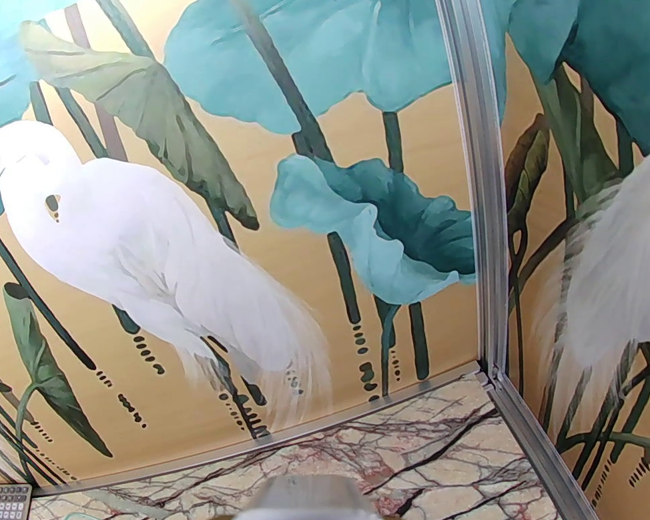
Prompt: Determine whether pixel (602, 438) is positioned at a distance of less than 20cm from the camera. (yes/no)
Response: no

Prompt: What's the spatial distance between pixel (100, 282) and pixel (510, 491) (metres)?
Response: It comes to 0.594m.

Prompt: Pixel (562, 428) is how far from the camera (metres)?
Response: Estimated at 0.531m.

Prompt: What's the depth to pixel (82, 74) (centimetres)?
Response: Somewhere near 39.2cm.

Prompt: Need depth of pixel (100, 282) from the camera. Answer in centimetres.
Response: Looks like 50.6cm.

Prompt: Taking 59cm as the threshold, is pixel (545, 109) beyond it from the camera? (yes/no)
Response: no

